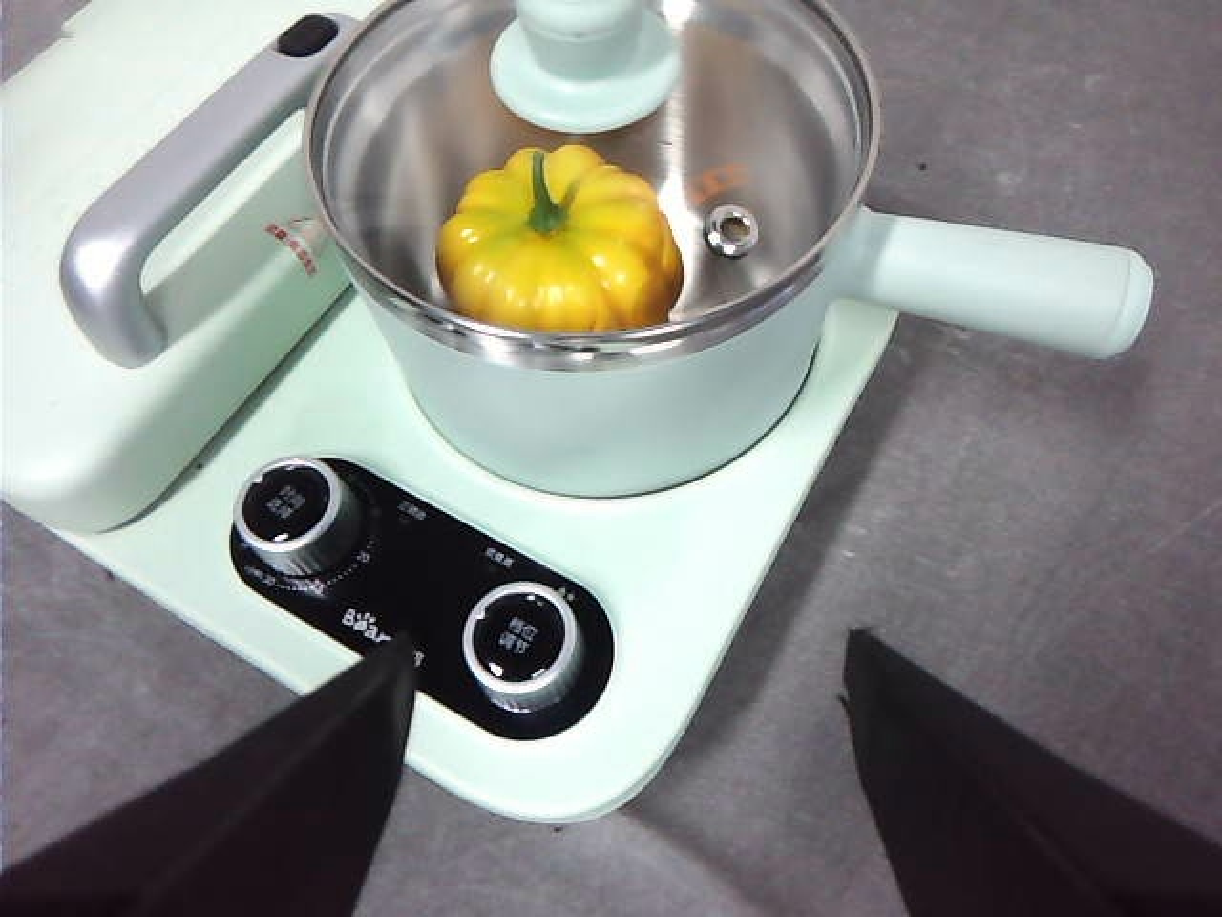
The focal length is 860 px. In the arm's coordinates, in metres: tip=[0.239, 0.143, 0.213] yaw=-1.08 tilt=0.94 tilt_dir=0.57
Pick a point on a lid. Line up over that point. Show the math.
Lid: pixel (594, 115)
Where the gripper would land: (681, 854)
Gap right in the image ≈ -0.012 m
Gap up in the image ≈ 0.146 m
Image right, in the arm's axes = (cos(yaw), sin(yaw)) = (cos(-1.08), sin(-1.08)) = (0.471, -0.882)
Image up, in the arm's axes = (-sin(yaw), cos(yaw)) = (0.882, 0.471)
Move = gap right × image right + gap up × image up = -0.012 × (0.471, -0.882) + 0.146 × (0.882, 0.471) = (0.123, 0.079) m
New position = tip + move = (0.239, 0.143) + (0.123, 0.079) = (0.362, 0.222) m
Length of the move = √(0.123² + 0.079²) = 0.146 m
Already lined up (within 0.02 m)? 0.146 ≥ 0.02, so no
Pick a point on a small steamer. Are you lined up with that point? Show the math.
Small steamer: pixel (611, 409)
Where the gripper would land: (681, 854)
Gap right in the image ≈ -0.011 m
Gap up in the image ≈ 0.093 m
Image right, in the arm's axes = (cos(yaw), sin(yaw)) = (cos(-1.08), sin(-1.08)) = (0.471, -0.882)
Image up, in the arm's axes = (-sin(yaw), cos(yaw)) = (0.882, 0.471)
Move = gap right × image right + gap up × image up = -0.011 × (0.471, -0.882) + 0.093 × (0.882, 0.471) = (0.077, 0.054) m
New position = tip + move = (0.239, 0.143) + (0.077, 0.054) = (0.316, 0.197) m
Length of the move = √(0.077² + 0.054²) = 0.094 m
Lined up (within 0.02 m)? 0.094 ≥ 0.02, so no
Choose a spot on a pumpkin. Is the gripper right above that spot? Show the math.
Pumpkin: pixel (558, 237)
Where the gripper would land: (681, 854)
Gap right in the image ≈ -0.030 m
Gap up in the image ≈ 0.160 m
Image right, in the arm's axes = (cos(yaw), sin(yaw)) = (cos(-1.08), sin(-1.08)) = (0.471, -0.882)
Image up, in the arm's axes = (-sin(yaw), cos(yaw)) = (0.882, 0.471)
Move = gap right × image right + gap up × image up = -0.030 × (0.471, -0.882) + 0.160 × (0.882, 0.471) = (0.127, 0.102) m
New position = tip + move = (0.239, 0.143) + (0.127, 0.102) = (0.366, 0.245) m
Length of the move = √(0.127² + 0.102²) = 0.163 m
Lined up (within 0.02 m)? 0.163 ≥ 0.02, so no
